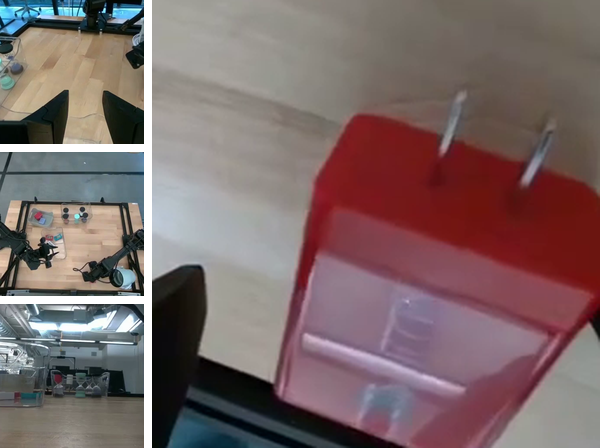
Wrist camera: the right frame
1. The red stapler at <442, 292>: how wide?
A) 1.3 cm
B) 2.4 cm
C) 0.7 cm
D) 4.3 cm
D) 4.3 cm
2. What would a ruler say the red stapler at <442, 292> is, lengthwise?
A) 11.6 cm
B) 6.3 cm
B) 6.3 cm
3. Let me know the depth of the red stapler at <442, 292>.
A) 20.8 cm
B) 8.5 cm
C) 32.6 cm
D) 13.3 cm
B) 8.5 cm
